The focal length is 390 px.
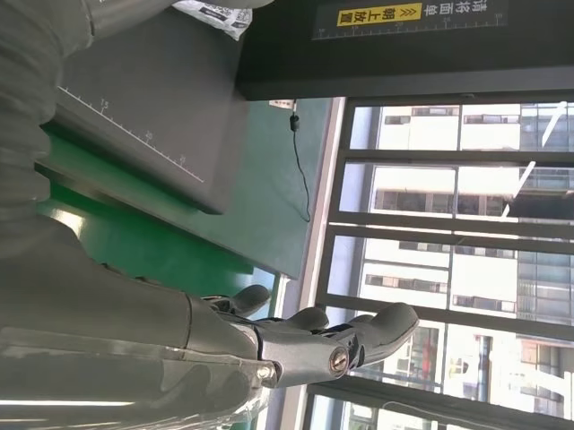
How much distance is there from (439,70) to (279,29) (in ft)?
0.592

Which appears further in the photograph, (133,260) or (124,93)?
(133,260)

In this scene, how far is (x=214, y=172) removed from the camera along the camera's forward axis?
0.438 metres

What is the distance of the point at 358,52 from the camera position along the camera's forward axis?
0.392m

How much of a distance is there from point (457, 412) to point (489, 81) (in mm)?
2475

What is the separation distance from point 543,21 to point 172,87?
0.342 m

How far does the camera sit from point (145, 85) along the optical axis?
1.096ft

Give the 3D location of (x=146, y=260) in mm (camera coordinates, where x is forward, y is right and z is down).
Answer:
(461, -162, 53)

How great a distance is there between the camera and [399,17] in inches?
15.04

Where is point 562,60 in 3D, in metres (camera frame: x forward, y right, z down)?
(0.325, 0.245, -0.137)

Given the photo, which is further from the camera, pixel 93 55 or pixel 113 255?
pixel 113 255

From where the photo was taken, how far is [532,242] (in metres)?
2.432

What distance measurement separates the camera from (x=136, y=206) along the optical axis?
387 millimetres

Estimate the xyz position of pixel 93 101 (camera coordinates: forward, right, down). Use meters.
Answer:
(0.292, -0.140, -0.083)

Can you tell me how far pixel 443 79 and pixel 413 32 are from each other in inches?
2.18

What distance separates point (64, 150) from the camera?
0.314 m

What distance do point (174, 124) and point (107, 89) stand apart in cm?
7.7

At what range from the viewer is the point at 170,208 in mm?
426

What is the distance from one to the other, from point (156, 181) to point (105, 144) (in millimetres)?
72

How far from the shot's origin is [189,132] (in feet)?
1.281
